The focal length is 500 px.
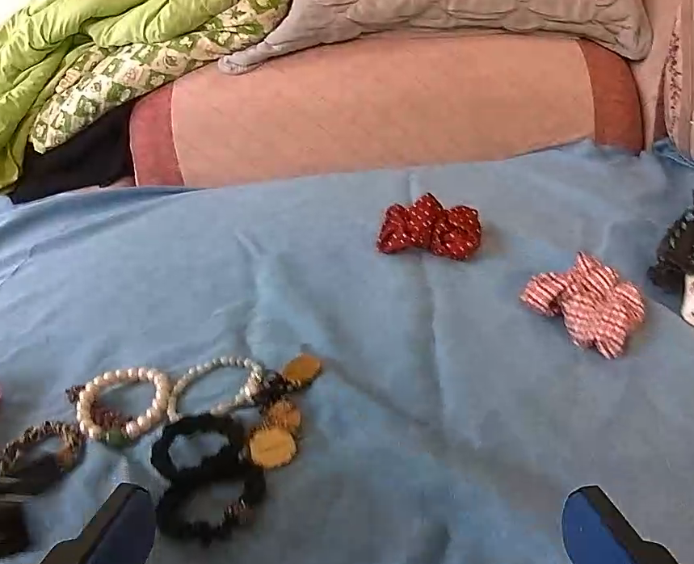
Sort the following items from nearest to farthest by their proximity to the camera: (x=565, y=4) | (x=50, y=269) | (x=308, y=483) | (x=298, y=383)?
(x=308, y=483) → (x=298, y=383) → (x=50, y=269) → (x=565, y=4)

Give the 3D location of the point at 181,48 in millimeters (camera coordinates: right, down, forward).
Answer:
(-248, -360, 662)

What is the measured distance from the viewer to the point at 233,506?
0.21m

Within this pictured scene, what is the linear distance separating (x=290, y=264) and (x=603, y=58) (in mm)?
605

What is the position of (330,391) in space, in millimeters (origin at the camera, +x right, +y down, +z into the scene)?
(-10, 65, 289)

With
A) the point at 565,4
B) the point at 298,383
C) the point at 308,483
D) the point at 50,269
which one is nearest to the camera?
the point at 308,483

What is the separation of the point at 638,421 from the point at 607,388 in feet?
0.10

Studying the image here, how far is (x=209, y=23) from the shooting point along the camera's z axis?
0.66 meters

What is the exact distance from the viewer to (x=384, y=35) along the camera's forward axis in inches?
26.43

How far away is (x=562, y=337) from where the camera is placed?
12.17 inches

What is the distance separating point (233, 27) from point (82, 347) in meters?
0.52

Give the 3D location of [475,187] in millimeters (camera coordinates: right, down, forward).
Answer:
(147, -111, 555)

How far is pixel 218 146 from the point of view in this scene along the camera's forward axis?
696 millimetres

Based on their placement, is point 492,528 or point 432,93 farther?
point 432,93

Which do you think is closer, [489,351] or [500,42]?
[489,351]

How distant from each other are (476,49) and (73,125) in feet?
2.10

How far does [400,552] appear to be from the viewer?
0.616 ft

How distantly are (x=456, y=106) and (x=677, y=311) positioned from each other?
17.74 inches

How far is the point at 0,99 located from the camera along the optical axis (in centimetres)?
66.1

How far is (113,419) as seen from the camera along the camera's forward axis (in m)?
0.28

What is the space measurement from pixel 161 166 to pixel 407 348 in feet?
1.84

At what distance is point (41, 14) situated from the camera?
643 millimetres

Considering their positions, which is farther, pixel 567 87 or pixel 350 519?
pixel 567 87
